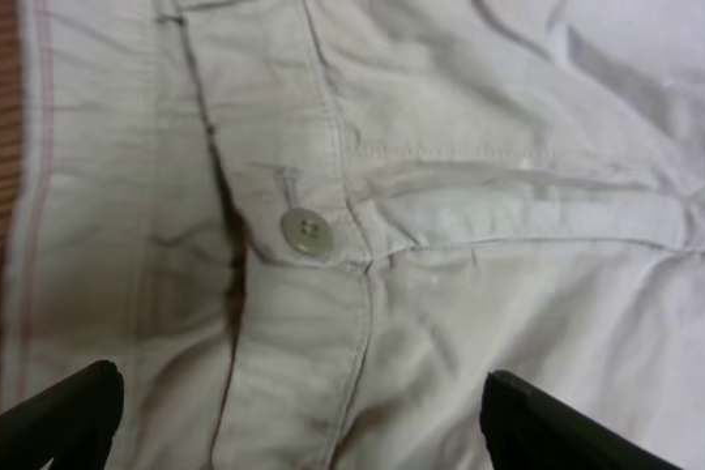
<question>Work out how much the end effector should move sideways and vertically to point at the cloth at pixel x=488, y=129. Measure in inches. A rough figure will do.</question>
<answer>3 inches to the right, 1 inch up.</answer>
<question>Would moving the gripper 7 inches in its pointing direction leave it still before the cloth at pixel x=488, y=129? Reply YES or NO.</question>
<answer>NO.</answer>
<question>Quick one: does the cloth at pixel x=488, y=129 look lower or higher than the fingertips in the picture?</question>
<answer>The cloth at pixel x=488, y=129 is higher in the picture.</answer>
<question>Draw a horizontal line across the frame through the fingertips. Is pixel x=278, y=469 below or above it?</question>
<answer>Pixel x=278, y=469 appears below the fingertips in the frame.</answer>
